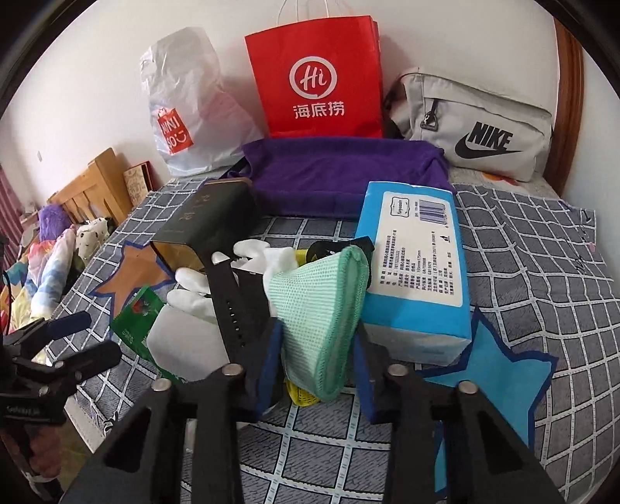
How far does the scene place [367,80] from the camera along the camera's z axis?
1.011ft

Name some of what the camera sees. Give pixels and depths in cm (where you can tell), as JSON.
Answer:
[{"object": "green mesh cloth", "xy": [324, 310]}, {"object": "towel", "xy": [341, 175], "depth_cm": 35.1}, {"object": "bed cover", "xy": [543, 248]}, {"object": "blue tissue pack", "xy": [417, 271], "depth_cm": 14.7}, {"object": "tin", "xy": [202, 229], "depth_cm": 21.0}]

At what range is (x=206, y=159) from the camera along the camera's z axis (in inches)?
16.40

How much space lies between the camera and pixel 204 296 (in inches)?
6.73

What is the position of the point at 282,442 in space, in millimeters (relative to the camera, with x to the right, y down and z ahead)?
(-23, 124, 131)

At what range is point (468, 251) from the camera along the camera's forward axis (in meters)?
0.22

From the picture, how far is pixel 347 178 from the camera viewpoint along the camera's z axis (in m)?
0.34

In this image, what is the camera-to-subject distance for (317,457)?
122 millimetres

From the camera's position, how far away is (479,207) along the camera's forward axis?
0.27 metres

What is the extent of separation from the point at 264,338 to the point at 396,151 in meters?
0.39

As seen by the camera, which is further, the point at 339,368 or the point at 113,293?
the point at 113,293

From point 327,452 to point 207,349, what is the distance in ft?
0.34

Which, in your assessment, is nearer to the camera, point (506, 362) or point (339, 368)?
point (339, 368)

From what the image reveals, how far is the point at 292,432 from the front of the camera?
136 mm

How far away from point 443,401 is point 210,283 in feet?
0.54

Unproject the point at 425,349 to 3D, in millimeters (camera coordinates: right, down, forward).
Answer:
(71, 55, 136)

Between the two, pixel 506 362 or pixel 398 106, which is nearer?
pixel 506 362

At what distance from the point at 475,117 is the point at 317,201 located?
324mm
